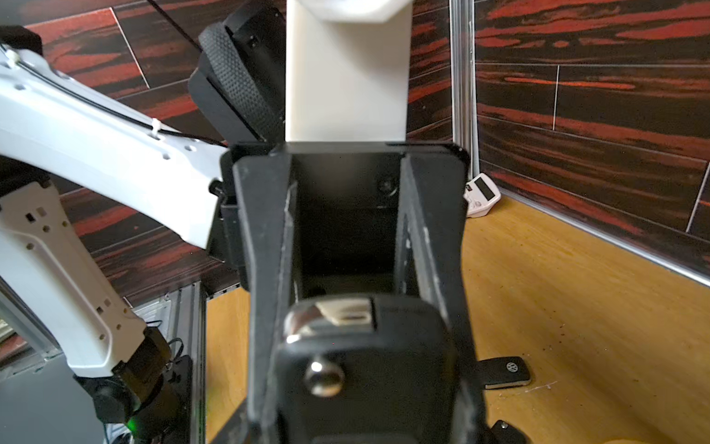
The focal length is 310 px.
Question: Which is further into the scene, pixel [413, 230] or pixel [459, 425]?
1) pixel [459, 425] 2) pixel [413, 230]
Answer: 2

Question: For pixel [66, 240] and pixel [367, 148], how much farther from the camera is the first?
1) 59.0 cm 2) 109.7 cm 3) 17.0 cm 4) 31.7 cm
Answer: 3

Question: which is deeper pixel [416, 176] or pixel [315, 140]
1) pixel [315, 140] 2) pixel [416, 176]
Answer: 1

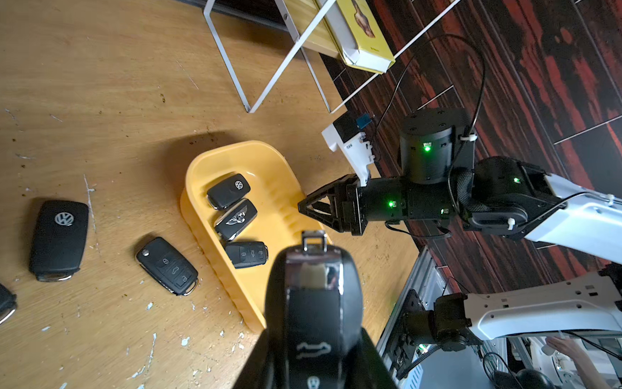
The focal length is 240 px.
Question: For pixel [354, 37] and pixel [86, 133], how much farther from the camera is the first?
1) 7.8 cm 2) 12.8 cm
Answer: 2

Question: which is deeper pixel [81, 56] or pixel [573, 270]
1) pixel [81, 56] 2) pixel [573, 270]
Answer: 2

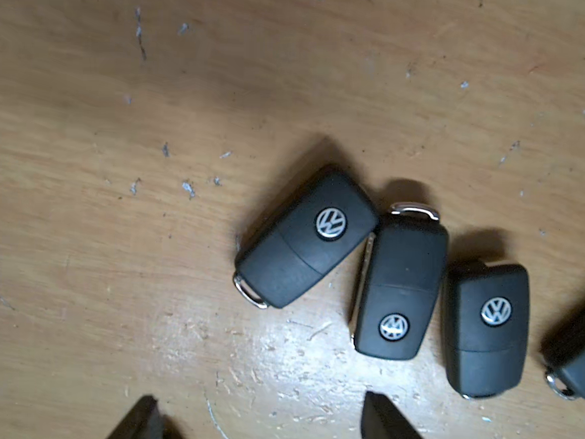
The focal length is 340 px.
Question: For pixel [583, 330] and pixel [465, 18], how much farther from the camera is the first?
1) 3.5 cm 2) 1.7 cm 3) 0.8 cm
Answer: 1

